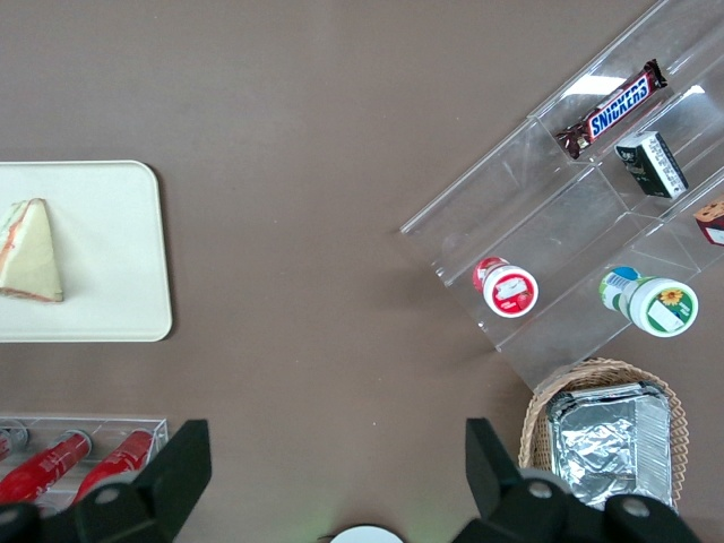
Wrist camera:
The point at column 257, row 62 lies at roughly 56 centimetres from the camera.
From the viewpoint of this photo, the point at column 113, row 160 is 59 centimetres away.
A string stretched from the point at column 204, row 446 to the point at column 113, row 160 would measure 57 centimetres.
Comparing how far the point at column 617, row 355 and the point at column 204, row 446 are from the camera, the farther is the point at column 617, row 355.
